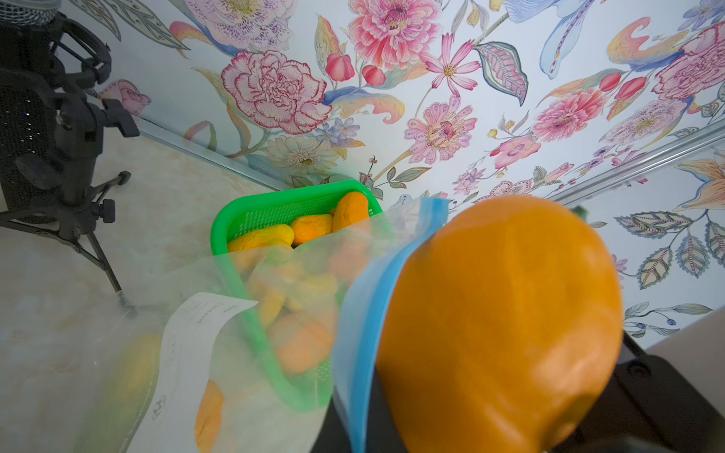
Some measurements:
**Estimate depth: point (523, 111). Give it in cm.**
48.4 centimetres

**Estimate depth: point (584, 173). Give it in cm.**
67.9 centimetres

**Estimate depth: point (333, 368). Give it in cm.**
8.2 centimetres

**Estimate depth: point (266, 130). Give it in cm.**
44.2 centimetres

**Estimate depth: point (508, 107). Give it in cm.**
47.0 centimetres

